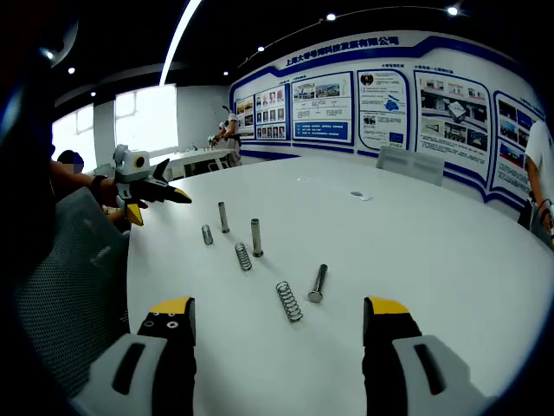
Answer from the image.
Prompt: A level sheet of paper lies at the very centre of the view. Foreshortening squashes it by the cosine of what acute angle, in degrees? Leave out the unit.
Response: 67

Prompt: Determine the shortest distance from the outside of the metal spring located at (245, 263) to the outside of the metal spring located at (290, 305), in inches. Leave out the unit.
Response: 2

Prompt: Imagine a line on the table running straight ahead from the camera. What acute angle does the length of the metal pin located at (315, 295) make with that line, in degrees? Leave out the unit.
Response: 25

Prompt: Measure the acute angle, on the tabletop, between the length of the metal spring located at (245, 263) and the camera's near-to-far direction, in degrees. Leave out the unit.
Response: 23

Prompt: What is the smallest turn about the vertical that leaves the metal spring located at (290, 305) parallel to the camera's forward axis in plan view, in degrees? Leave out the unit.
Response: 14

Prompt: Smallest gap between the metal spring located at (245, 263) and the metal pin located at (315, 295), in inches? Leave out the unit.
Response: 4

